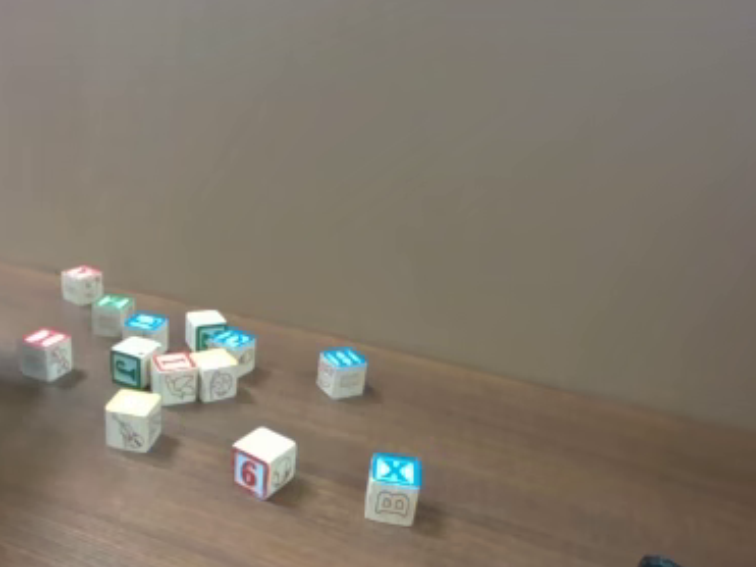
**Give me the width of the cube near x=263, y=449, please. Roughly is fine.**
roughly 0.04 m

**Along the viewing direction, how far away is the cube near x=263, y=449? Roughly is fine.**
0.41 m or so.

